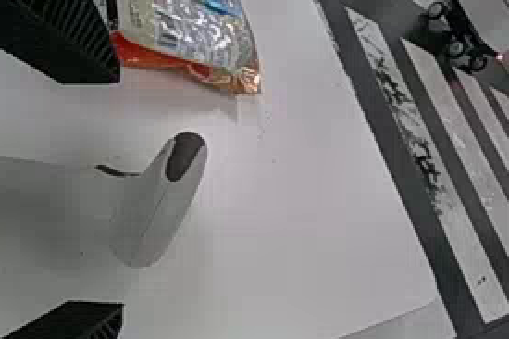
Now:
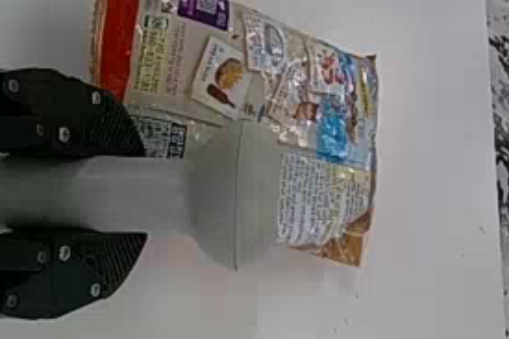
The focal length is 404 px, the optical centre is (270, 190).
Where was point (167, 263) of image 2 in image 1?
[124, 88]
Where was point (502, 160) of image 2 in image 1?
hidden
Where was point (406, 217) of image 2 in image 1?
[283, 74]
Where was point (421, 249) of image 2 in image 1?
[300, 94]
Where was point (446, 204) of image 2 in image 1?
[308, 69]
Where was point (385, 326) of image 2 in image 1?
[294, 138]
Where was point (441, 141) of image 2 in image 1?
[290, 30]
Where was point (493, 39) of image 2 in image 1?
hidden
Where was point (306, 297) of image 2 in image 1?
[231, 116]
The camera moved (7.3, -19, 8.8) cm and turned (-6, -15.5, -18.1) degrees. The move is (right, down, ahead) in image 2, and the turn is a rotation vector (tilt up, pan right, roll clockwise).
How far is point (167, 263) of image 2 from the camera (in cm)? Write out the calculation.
Same point in image 1: (124, 88)
Lens distortion: small
Corrected for the turn = (124, 88) rotated by (6, 15.5, 18.1) degrees = (279, 25)
Shift in y = 25 - 263 = -238 px
Pixels from centre = 25 - 190 = -165 px
Depth = (focal length × move down - pixels from centre × move ahead) / shift = (404 × (-19) - (-165) × 8.8) / (-238) = (-7676 - (-1452)) / (-238) = -6224 / (-238) = 26.2 cm
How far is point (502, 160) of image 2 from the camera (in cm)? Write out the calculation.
Same point in image 1: hidden, so can't triangulate
Depth ≈ 184.4 cm
